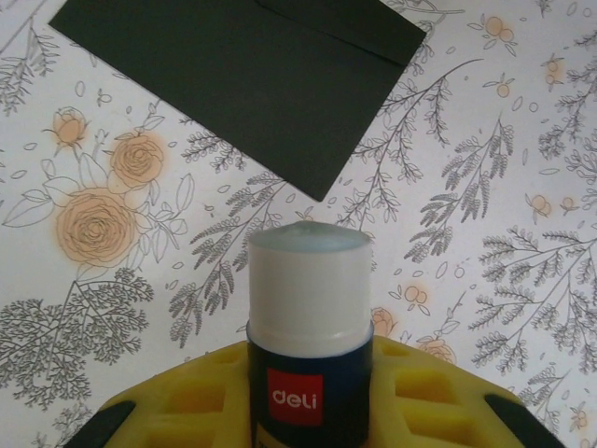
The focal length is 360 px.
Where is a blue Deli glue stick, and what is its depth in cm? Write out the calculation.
Position in the image: (310, 329)
Edge pixels: (247, 334), (371, 334)
Span in the image = 371 - 247 = 124 px
Actual span: about 2.3 cm
Distance from the camera = focal length * actual span / span in the image = 360 * 2.3 / 124 = 6.7 cm
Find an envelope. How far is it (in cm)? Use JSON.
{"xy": [289, 79], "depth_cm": 20.7}
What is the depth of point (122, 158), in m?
0.194
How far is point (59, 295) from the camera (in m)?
0.184
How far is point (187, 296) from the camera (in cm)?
19.2
